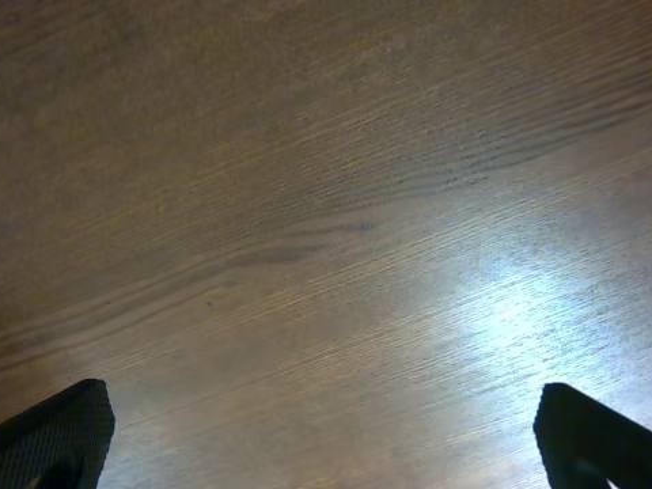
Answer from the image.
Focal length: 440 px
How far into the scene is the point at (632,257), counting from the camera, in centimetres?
About 29.8 cm
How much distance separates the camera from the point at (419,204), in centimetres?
About 27.7 cm
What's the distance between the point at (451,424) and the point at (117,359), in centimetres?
About 24.6 cm
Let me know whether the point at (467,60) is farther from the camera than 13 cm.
Yes
